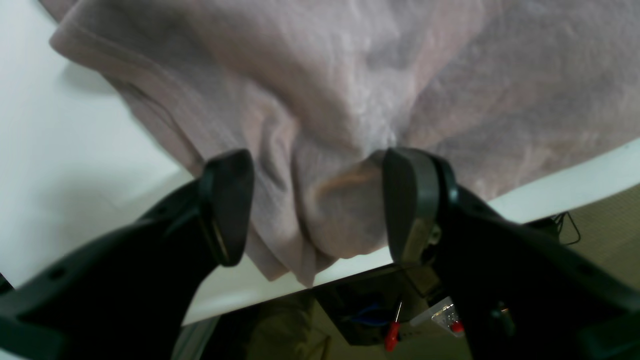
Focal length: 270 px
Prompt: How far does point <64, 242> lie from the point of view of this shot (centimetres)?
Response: 19.1

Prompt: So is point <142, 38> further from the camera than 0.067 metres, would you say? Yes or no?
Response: yes

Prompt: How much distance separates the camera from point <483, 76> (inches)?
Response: 5.0

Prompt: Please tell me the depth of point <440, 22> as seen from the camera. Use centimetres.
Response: 11.5

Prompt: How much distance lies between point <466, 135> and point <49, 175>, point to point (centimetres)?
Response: 24.2

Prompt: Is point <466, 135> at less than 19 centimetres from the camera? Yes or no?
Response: yes

